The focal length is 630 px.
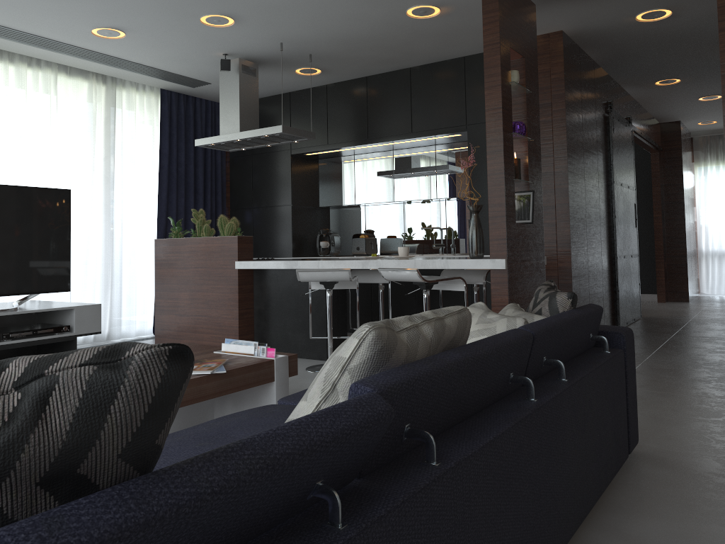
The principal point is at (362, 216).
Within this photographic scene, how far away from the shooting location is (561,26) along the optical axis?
16.2 ft

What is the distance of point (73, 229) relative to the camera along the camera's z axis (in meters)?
5.73

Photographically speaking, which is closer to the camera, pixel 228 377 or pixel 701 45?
pixel 228 377

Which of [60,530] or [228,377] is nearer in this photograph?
[60,530]

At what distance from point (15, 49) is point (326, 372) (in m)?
5.12

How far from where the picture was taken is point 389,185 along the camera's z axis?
658 cm

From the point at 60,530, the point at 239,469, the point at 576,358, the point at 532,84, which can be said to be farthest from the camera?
the point at 532,84

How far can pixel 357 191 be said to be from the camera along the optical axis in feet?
22.4

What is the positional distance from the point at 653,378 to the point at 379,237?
349cm

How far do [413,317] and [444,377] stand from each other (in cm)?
16

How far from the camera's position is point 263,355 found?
2.97 meters

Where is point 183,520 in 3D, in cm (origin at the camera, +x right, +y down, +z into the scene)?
(-19, 32, 66)

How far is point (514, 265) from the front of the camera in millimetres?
3862

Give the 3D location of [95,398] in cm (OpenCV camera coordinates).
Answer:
(-27, 18, 62)

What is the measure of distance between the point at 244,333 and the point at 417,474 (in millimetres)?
4108

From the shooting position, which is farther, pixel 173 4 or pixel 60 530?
pixel 173 4

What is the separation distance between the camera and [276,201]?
6.82 m

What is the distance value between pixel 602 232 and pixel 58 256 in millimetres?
4577

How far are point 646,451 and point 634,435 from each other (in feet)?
0.47

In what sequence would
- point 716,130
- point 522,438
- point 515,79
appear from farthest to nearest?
point 716,130 → point 515,79 → point 522,438

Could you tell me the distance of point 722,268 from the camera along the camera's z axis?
9.61 meters

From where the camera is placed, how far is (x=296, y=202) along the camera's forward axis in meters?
6.77

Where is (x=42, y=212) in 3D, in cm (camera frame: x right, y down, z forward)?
(-212, -3, 415)
